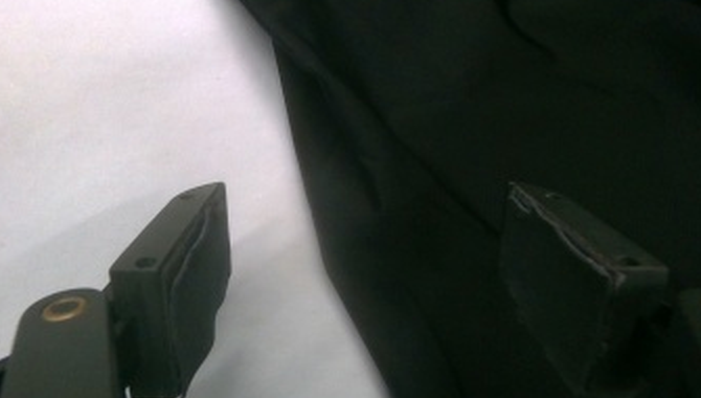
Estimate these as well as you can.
Judging by eye, the black shorts at (524, 70) are seventeen centimetres from the camera.
Behind the spot at pixel (214, 352), at a greater camera distance, sits the spot at pixel (490, 166), by three centimetres.
Looking at the spot at pixel (76, 32) and the spot at pixel (195, 288), what sits nearer the lens is the spot at pixel (195, 288).
Of the spot at pixel (201, 271) and the white table cover at (34, 124), the one farther from the camera is the white table cover at (34, 124).
Measured from the camera, the spot at pixel (310, 177) is twelve centimetres away.
The actual distance between the black shorts at (524, 70) and the white table cover at (34, 124) is close to sixteen centimetres.
